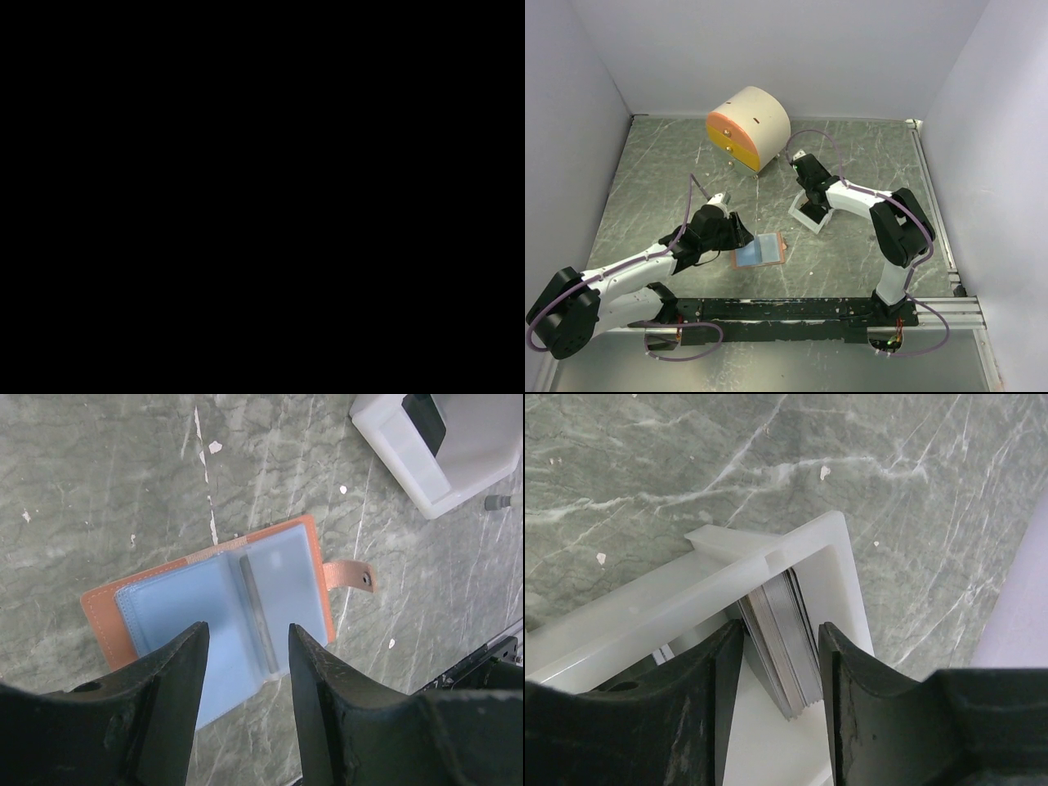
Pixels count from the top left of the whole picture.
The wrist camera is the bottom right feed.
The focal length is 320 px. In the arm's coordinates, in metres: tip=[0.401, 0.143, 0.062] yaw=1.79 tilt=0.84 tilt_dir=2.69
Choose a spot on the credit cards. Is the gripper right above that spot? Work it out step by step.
Credit cards: pixel (786, 639)
Spot straight below the gripper: (778, 619)
Error right in the image ≈ 0.005 m
Error up in the image ≈ -0.011 m
Image right, in the arm's axes = (cos(yaw), sin(yaw)) = (cos(1.79), sin(1.79)) = (-0.217, 0.976)
Image up, in the arm's axes = (-sin(yaw), cos(yaw)) = (-0.976, -0.217)
Move = error right × image right + error up × image up = 0.005 × (-0.217, 0.976) + (-0.011) × (-0.976, -0.217) = (0.010, 0.007) m
New position = tip + move = (0.401, 0.143) + (0.010, 0.007) = (0.411, 0.150) m
Distance to move = √(0.010² + 0.007²) = 0.012 m
Lined up (within 0.02 m)? 0.012 < 0.02, so yes
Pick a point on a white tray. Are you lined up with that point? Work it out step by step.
White tray: pixel (770, 545)
Spot straight below the gripper: (778, 619)
Error right in the image ≈ -0.020 m
Error up in the image ≈ 0.040 m
Image right, in the arm's axes = (cos(yaw), sin(yaw)) = (cos(1.79), sin(1.79)) = (-0.217, 0.976)
Image up, in the arm's axes = (-sin(yaw), cos(yaw)) = (-0.976, -0.217)
Move = error right × image right + error up × image up = -0.020 × (-0.217, 0.976) + 0.040 × (-0.976, -0.217) = (-0.035, -0.028) m
New position = tip + move = (0.401, 0.143) + (-0.035, -0.028) = (0.366, 0.115) m
Distance to move = √((-0.035)² + (-0.028)²) = 0.045 m
Lined up (within 0.02 m)? 0.045 ≥ 0.02, so no
